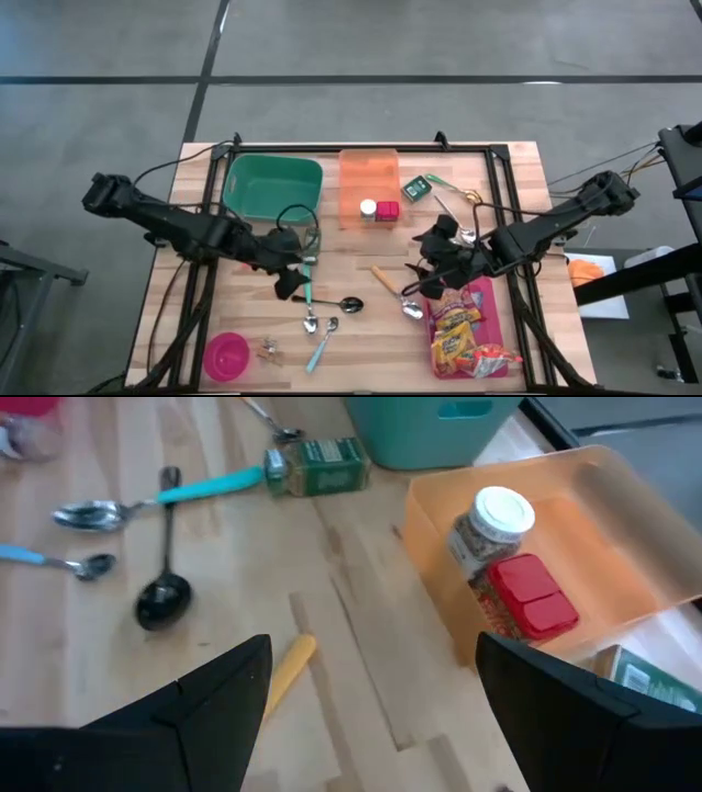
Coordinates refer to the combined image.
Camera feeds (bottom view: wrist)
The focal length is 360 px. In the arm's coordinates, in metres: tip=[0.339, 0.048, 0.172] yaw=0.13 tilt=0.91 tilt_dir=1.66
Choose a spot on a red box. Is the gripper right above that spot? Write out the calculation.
Red box: pixel (531, 599)
Where the gripper would land: (349, 746)
Error right in the picture ≈ 0.123 m
Error up in the picture ≈ 0.086 m
Picture right, in the arm's axes = (cos(yaw), sin(yaw)) = (cos(0.13), sin(0.13)) = (0.992, 0.130)
Picture up, in the arm's axes = (-sin(yaw), cos(yaw)) = (-0.130, 0.992)
Move = error right × picture right + error up × picture up = 0.123 × (0.992, 0.130) + 0.086 × (-0.130, 0.992) = (0.111, 0.101) m
Goal = tip + move = (0.339, 0.048) + (0.111, 0.101) = (0.450, 0.149) m
Distance to move = √(0.111² + 0.101²) = 0.150 m
Lined up (within 0.02 m)? 0.150 ≥ 0.02, so no
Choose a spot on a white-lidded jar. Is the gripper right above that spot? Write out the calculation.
White-lidded jar: pixel (486, 527)
Where the gripper would land: (349, 746)
Error right in the picture ≈ 0.091 m
Error up in the picture ≈ 0.130 m
Picture right, in the arm's axes = (cos(yaw), sin(yaw)) = (cos(0.13), sin(0.13)) = (0.992, 0.130)
Picture up, in the arm's axes = (-sin(yaw), cos(yaw)) = (-0.130, 0.992)
Move = error right × picture right + error up × picture up = 0.091 × (0.992, 0.130) + 0.130 × (-0.130, 0.992) = (0.073, 0.141) m
Goal = tip + move = (0.339, 0.048) + (0.073, 0.141) = (0.412, 0.189) m
Distance to move = √(0.073² + 0.141²) = 0.159 m
Lined up (within 0.02 m)? 0.159 ≥ 0.02, so no
